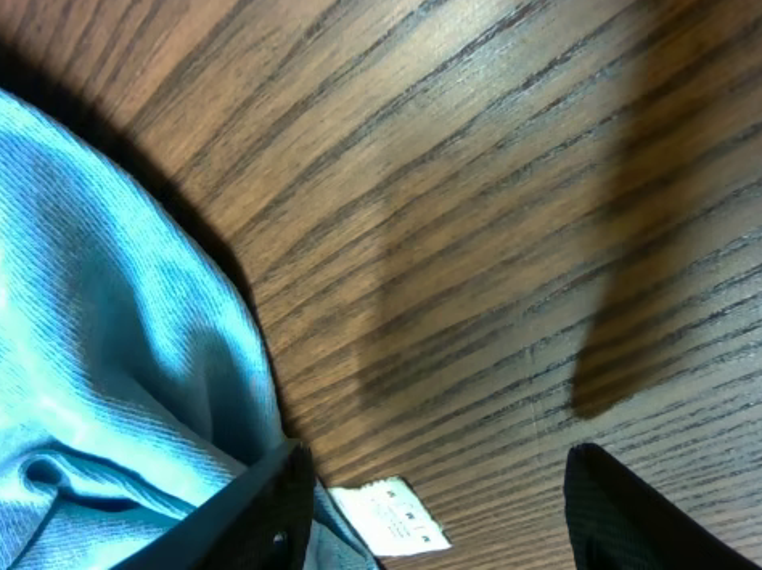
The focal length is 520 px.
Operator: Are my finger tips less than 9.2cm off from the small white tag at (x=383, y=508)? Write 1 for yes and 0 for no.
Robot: 1
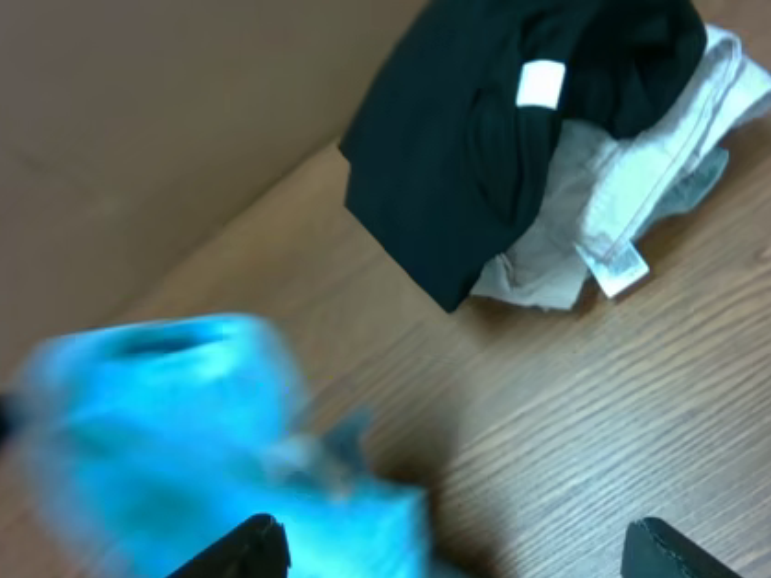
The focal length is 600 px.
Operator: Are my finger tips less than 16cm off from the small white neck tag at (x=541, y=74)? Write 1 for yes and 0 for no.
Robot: 0
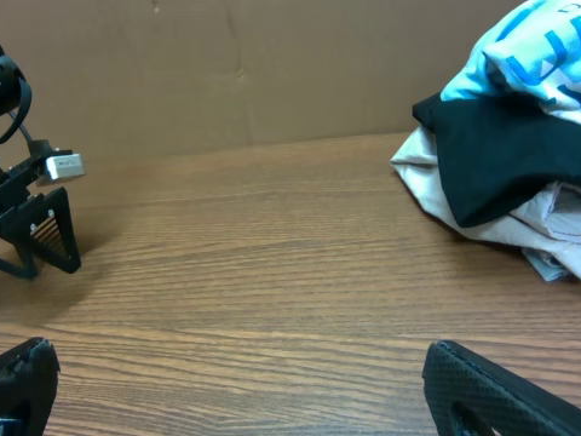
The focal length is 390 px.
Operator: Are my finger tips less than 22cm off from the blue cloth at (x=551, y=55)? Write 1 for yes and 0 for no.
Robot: 0
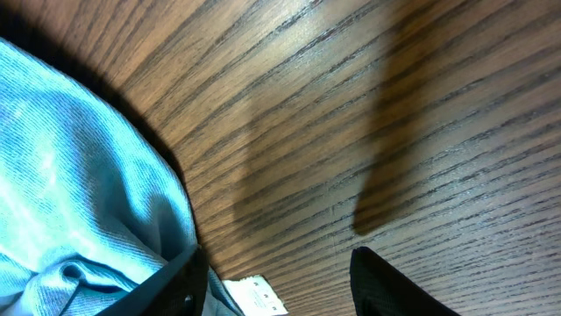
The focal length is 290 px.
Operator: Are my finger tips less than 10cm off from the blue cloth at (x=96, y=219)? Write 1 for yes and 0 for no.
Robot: 1
